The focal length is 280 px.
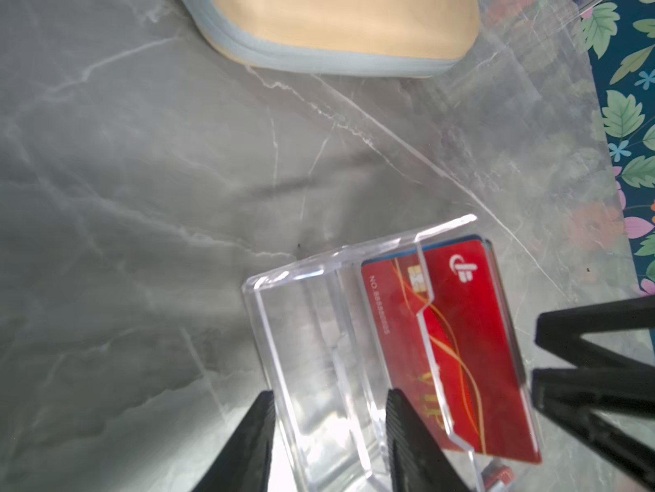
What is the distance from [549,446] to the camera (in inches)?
9.49

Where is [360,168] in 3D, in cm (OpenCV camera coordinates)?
(2.1, -4.6, 17.5)

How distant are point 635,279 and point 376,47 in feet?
1.896

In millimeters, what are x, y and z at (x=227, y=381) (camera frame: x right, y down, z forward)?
(-44, 56, 122)

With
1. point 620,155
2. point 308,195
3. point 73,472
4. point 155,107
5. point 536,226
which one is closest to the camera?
point 73,472

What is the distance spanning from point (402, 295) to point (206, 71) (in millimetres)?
137

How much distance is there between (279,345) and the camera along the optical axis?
0.441ft

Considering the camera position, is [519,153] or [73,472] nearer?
[73,472]

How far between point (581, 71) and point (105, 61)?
2.109 feet

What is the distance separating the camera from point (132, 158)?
0.382 feet

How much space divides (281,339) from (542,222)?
0.311 metres

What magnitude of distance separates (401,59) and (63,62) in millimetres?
160

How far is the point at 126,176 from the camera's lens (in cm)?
11.5

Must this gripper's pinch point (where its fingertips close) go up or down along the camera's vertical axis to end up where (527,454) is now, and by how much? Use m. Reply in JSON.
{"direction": "down", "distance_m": 0.026}

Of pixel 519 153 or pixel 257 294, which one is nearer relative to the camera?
pixel 257 294

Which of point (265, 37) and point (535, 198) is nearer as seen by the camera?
point (265, 37)

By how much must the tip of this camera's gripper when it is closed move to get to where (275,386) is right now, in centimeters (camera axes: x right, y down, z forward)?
(-2.7, 1.1, 3.7)

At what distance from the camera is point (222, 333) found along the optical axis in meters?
0.124

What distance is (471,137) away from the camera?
24.5 cm

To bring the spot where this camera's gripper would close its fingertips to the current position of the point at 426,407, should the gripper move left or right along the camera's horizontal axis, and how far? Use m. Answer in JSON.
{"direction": "right", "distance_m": 0.044}

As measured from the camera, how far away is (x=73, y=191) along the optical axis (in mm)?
106

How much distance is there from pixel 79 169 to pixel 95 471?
0.103m

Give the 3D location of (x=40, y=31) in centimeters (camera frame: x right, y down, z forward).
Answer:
(-10.9, -7.6, 10.8)

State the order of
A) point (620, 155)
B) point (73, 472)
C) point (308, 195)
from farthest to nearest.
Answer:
point (620, 155) > point (308, 195) > point (73, 472)

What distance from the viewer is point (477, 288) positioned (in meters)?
0.104

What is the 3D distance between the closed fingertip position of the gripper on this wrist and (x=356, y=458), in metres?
0.079

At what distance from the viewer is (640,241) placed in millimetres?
466
